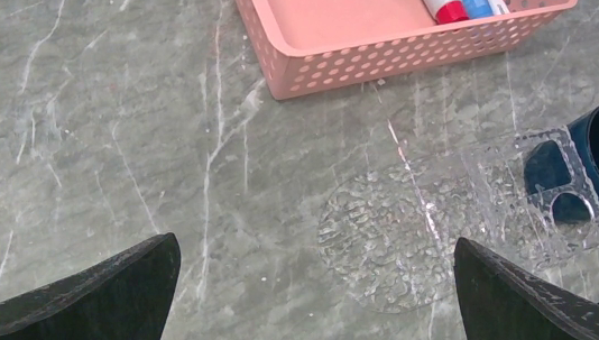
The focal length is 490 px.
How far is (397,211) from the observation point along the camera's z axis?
1.328 ft

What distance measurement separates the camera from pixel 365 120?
1.408ft

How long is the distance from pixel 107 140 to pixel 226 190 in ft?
0.31

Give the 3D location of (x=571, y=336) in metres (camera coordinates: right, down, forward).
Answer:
(0.043, 0.026, 0.073)

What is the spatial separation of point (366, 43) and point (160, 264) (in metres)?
0.26

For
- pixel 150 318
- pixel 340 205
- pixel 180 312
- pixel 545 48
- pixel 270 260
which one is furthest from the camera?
pixel 545 48

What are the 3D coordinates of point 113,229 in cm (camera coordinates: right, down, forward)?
(-13.2, 4.3, 35.5)

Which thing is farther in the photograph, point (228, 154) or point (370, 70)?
point (370, 70)

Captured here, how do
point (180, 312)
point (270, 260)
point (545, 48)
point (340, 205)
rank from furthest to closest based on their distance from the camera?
point (545, 48)
point (340, 205)
point (270, 260)
point (180, 312)

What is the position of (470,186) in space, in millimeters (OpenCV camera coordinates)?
(155, 15, 428)

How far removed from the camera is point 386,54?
389 millimetres

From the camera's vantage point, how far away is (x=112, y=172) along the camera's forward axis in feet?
1.21

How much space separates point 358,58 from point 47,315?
327 mm

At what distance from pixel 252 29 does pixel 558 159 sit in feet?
0.88

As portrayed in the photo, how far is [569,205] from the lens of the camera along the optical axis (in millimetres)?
394

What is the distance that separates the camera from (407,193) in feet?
1.35

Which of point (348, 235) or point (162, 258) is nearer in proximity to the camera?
point (162, 258)

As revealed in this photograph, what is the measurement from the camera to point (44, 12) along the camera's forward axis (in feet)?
1.32

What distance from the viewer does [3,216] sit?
1.127ft

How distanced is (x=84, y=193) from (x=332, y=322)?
0.673 feet

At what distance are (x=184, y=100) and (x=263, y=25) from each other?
100mm

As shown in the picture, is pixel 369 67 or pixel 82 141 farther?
pixel 369 67

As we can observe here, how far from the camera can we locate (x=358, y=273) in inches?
14.96
